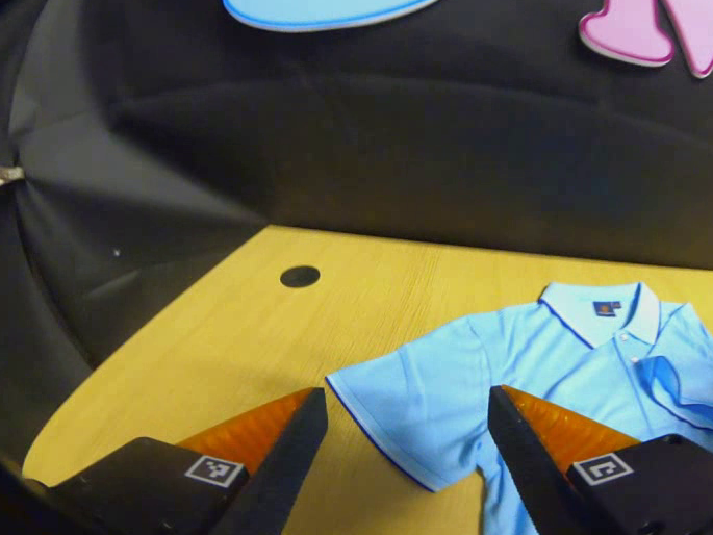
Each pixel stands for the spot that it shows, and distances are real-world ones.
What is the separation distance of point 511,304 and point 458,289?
2.58 inches

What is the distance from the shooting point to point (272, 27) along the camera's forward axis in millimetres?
264

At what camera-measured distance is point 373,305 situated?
36.2 cm

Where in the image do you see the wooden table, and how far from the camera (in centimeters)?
[242, 331], 33.3 centimeters

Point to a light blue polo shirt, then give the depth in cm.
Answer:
(574, 362), 25.6 cm

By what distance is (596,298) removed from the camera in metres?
0.325

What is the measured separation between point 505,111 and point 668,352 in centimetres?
34.8

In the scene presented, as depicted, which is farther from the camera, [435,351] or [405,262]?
[405,262]

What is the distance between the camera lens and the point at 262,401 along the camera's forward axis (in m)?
0.252

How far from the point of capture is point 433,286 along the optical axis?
15.17 inches

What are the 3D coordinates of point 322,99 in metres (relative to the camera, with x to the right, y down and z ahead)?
(-0.046, -0.214, 0.333)

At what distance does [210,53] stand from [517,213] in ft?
1.518

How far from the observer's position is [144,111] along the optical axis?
1.238 feet

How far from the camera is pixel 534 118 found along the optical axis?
0.919ft

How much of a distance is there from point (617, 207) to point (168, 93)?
24.98 inches

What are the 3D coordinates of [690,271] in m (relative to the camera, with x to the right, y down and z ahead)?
(0.527, 0.022, 0.331)

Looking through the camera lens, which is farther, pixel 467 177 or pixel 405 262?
pixel 405 262

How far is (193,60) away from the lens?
0.312m

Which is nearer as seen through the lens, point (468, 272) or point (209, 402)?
point (209, 402)
